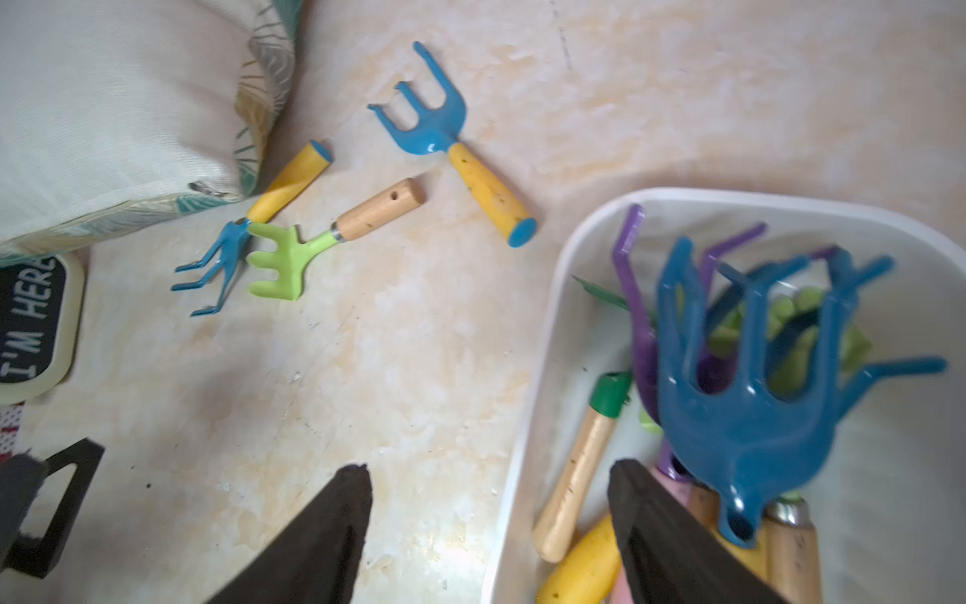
How far are the tips of the gripper jaws from the shallow white storage box near (590,230) (cm)? Roughly is fine.
13 centimetres
From the tips of the fingers, how far forward along the approach axis is the rake near (752,418) (cm)? Roughly is fine.
4 centimetres
how much left or right till im lined up with the rake near (752,418)
Measure in cm. Roughly is fine.
right 11 centimetres
